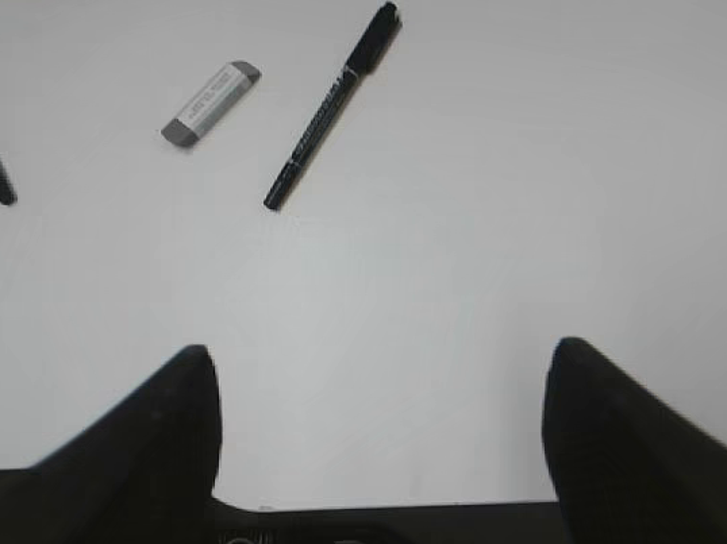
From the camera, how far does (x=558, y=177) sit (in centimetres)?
33.8

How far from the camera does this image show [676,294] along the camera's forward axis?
0.312 meters

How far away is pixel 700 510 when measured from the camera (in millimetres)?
69

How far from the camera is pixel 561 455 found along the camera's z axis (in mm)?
112

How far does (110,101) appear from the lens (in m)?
0.395

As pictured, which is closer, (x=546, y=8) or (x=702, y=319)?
(x=702, y=319)

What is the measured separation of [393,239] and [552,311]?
0.285 feet

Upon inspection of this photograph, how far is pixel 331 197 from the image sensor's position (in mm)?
355

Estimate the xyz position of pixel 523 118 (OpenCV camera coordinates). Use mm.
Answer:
(86, -83, 351)

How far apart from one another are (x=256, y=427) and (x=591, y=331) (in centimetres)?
16.8

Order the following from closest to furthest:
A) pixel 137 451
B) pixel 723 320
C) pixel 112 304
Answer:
1. pixel 137 451
2. pixel 723 320
3. pixel 112 304

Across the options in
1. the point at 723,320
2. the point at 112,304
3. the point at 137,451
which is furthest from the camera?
the point at 112,304

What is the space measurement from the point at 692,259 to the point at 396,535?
19.1cm

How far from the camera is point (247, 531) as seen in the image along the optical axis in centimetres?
32.0

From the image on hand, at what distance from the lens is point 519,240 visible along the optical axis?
0.332 meters

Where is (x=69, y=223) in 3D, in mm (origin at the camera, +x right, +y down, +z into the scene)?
(-162, -27, 376)

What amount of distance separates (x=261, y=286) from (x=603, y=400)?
10.54 inches

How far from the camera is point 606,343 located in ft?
1.021

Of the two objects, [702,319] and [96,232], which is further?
[96,232]

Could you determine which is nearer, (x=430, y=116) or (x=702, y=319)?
(x=702, y=319)

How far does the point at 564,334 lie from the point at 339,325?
0.110m

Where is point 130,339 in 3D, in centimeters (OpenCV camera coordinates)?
(-12.0, 3.5, 35.1)

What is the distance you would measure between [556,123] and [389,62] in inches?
3.92
